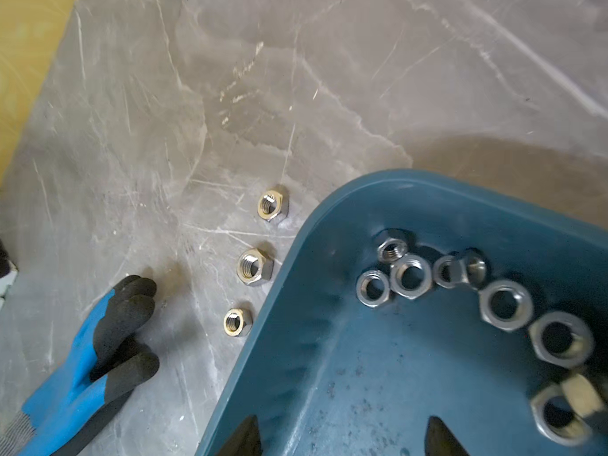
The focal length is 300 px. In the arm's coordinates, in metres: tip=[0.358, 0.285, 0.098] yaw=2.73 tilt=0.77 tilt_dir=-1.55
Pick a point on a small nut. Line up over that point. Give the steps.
Small nut: pixel (273, 205)
Going straight down, the gripper lands at: (393, 386)
Gap right in the picture ~ -0.091 m
Gap up in the picture ~ 0.121 m
Picture right, in the arm's axes = (cos(yaw), sin(yaw)) = (cos(2.73), sin(2.73)) = (-0.916, 0.400)
Picture up, in the arm's axes = (-sin(yaw), cos(yaw)) = (-0.400, -0.916)
Move = gap right * picture right + gap up * picture up = -0.091 * (-0.916, 0.400) + 0.121 * (-0.400, -0.916) = (0.035, -0.147) m
New position = tip + move = (0.358, 0.285) + (0.035, -0.147) = (0.393, 0.138) m
Distance to move = sqrt(0.035**2 + (-0.147)**2) = 0.151 m
Lined up already (within 0.02 m)? 0.151 >= 0.02, so no
